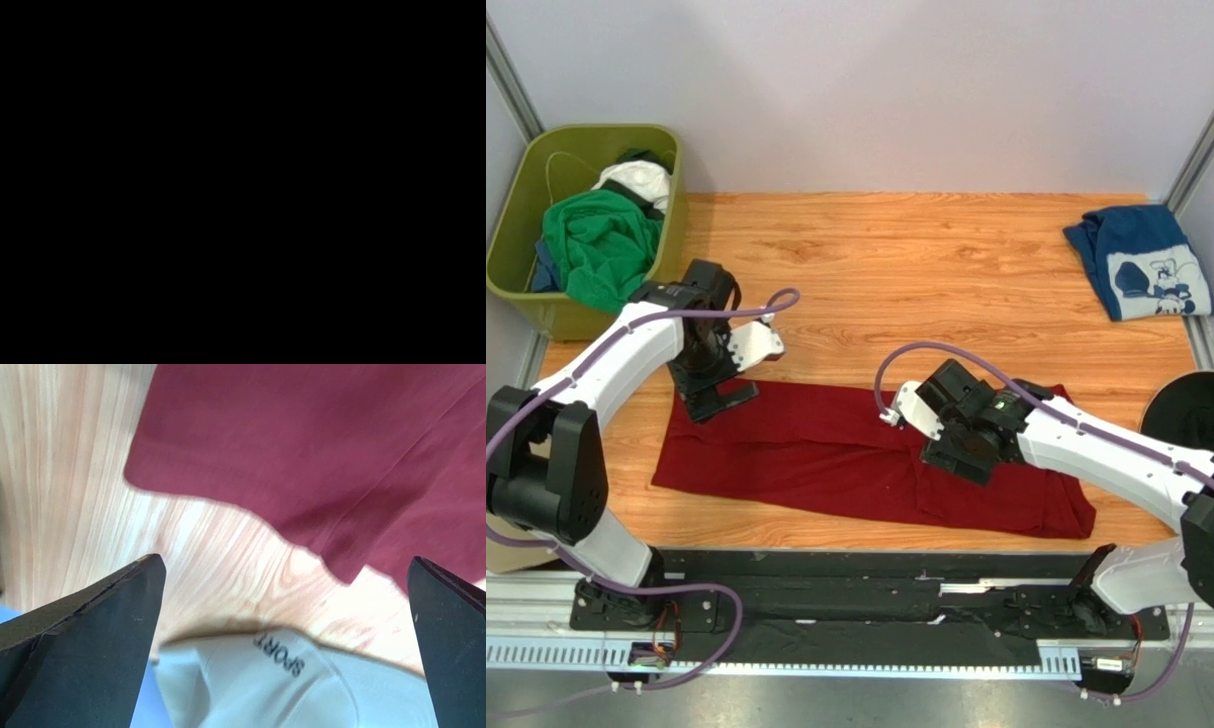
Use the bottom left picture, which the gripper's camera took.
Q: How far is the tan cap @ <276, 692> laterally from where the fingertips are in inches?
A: My estimate is 0.3 inches left.
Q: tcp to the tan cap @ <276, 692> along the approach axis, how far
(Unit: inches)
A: 0.8 inches forward.
